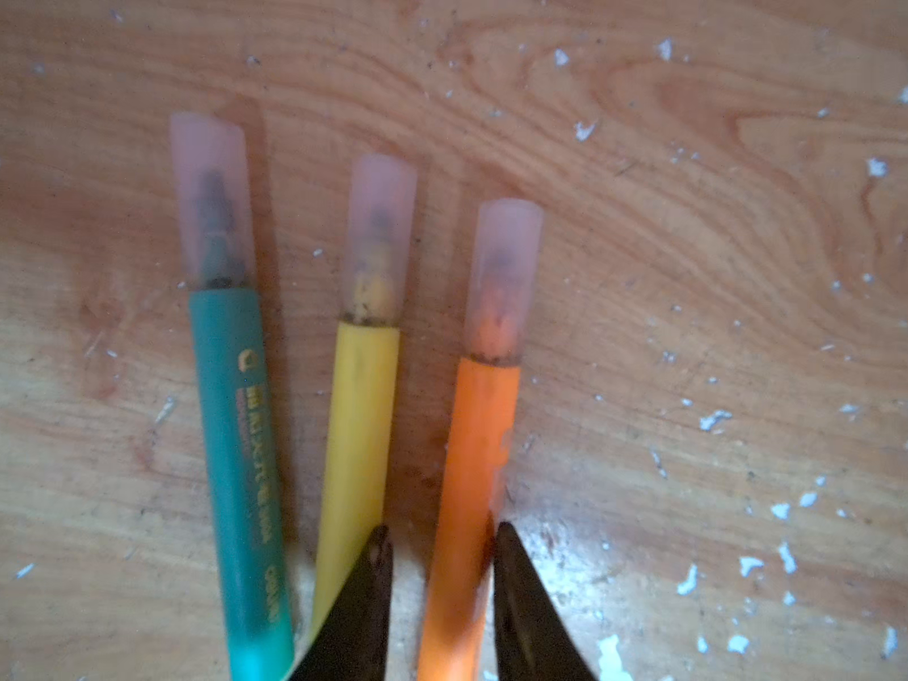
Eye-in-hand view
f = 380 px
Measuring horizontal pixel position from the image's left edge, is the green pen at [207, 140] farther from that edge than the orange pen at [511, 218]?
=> no
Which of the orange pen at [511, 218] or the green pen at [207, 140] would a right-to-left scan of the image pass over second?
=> the green pen
